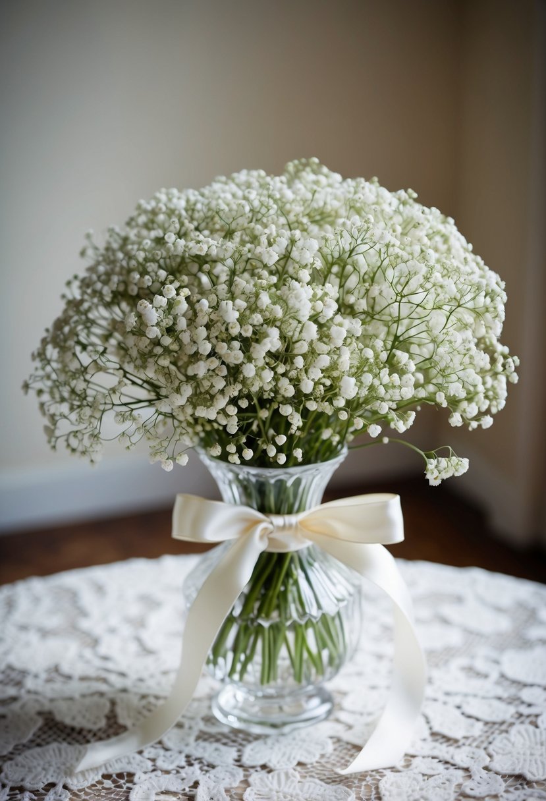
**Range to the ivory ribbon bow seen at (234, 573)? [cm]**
89.4 centimetres

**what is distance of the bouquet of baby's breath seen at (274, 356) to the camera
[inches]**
33.0 inches

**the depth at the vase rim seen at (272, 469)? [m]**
0.881 metres

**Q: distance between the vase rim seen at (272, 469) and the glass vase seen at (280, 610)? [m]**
0.113 metres

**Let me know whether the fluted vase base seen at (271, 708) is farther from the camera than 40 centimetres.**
yes

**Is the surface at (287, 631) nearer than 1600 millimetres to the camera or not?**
yes

